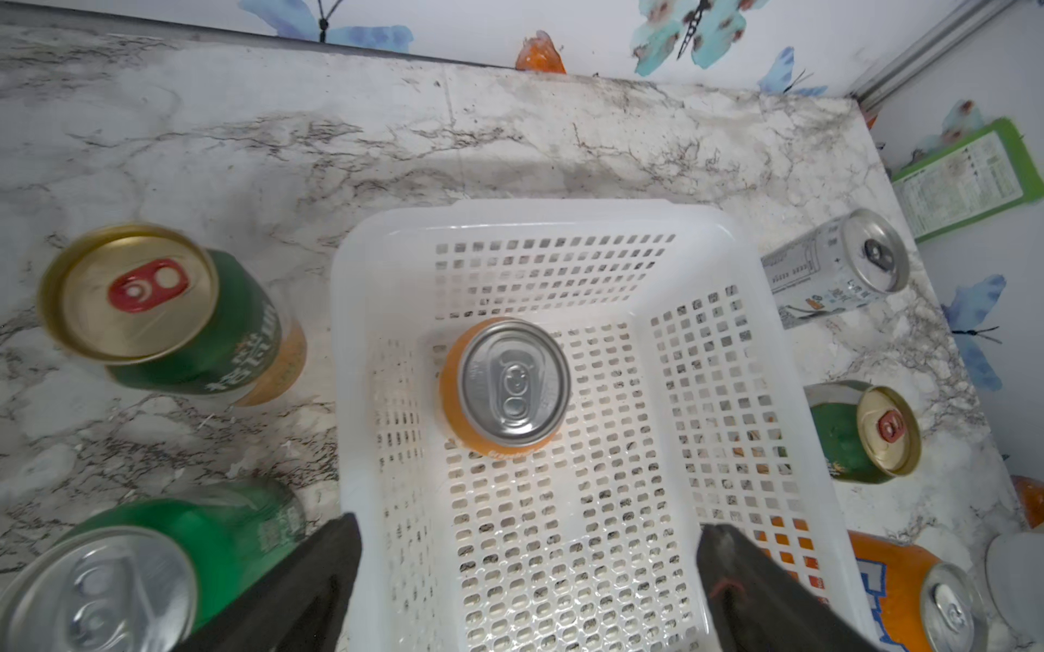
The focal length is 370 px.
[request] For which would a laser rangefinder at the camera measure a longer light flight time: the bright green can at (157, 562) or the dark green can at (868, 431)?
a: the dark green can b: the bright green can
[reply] a
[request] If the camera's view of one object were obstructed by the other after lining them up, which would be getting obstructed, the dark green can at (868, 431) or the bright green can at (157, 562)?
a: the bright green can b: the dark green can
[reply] b
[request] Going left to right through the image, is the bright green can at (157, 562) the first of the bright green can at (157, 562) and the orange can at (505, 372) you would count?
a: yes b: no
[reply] a
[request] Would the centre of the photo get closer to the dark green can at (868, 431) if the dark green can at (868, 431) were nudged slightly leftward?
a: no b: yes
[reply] b
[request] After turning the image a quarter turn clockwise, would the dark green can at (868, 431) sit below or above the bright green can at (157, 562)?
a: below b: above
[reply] a
